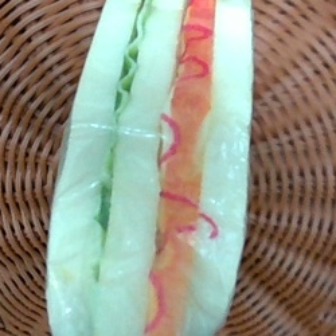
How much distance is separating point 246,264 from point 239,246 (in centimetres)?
11.5

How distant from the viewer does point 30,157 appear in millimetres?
238

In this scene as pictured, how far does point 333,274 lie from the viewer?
0.243 m

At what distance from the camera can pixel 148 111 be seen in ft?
0.484

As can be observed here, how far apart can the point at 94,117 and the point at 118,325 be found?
0.186 feet

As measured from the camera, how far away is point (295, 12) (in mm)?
211

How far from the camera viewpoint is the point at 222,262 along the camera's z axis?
133 millimetres

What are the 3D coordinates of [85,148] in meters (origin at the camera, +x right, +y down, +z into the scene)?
(-0.023, -0.005, 0.144)

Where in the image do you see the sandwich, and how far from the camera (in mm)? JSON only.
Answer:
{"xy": [156, 226], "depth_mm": 136}

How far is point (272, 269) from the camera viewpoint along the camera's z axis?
0.246m

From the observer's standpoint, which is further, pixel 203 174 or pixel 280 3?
pixel 280 3

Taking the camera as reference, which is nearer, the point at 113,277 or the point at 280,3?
the point at 113,277

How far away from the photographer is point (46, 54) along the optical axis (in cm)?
22.3

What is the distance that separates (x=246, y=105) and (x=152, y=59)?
0.031 meters

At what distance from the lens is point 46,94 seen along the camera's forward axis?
0.228 meters

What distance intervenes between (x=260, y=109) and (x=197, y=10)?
72 millimetres

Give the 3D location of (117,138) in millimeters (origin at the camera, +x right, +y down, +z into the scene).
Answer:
(-14, -8, 145)

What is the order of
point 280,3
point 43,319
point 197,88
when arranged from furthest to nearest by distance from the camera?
point 43,319, point 280,3, point 197,88
